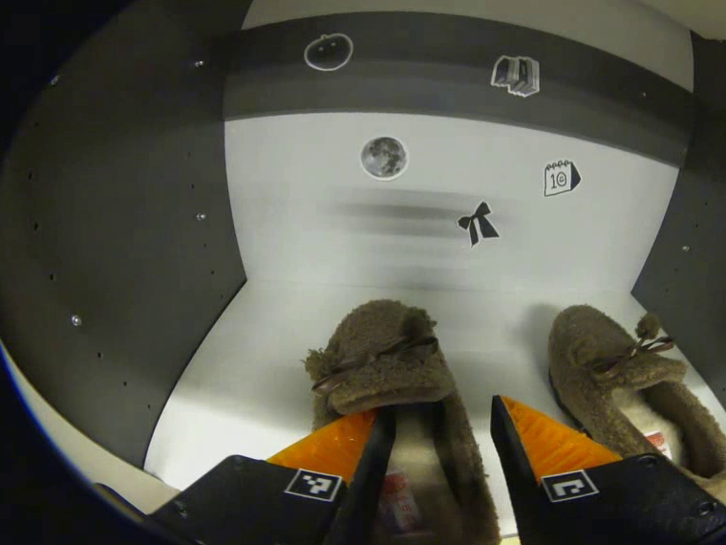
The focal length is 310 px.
how far away is the surface at column 444, row 319 from the camera in this shot
No need to be exact. Tell me briefly.
Answer: 311 mm, roughly.
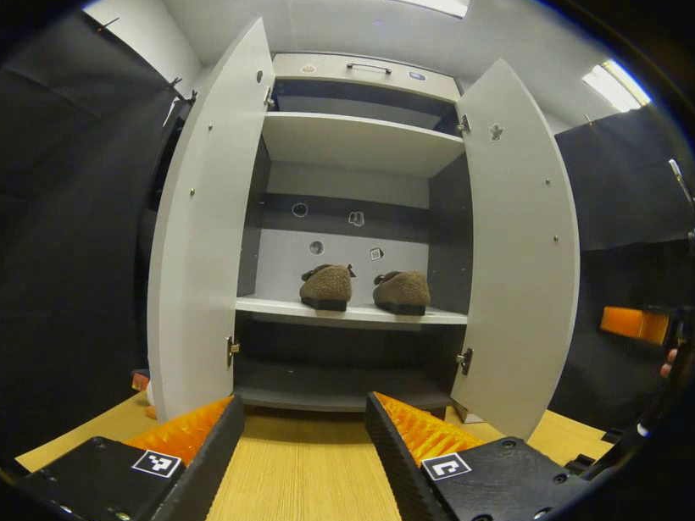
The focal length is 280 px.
how far away is the white shoe cabinet @ column 360, row 140 from the camera in this shot
No need to be exact. Tell me briefly.
Answer: 611 mm, roughly.
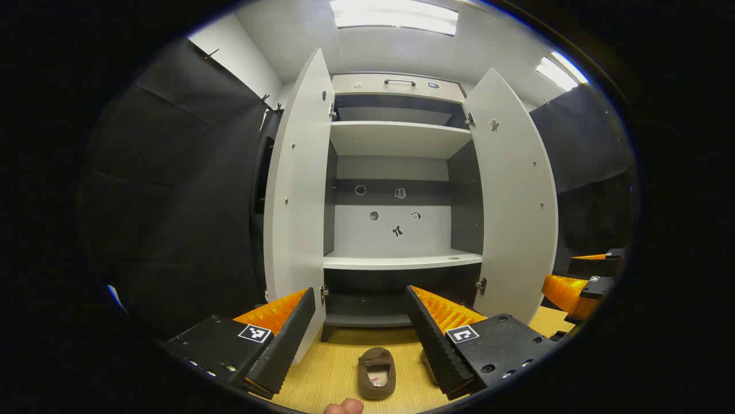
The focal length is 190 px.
how far away is the surface at column 389, row 140 from the camera in this shot
No need to be exact. Tell me briefly.
Answer: 608 mm, roughly.
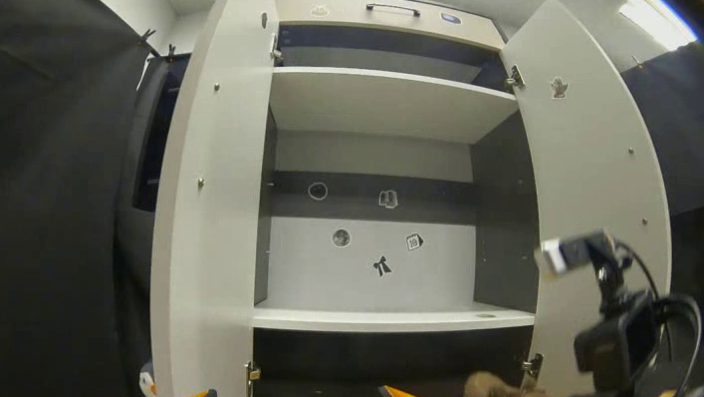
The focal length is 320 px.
how far away is the surface at column 373, row 39 from the camera in this shot
No need to be exact. Tell me briefly.
Answer: 642 mm, roughly.
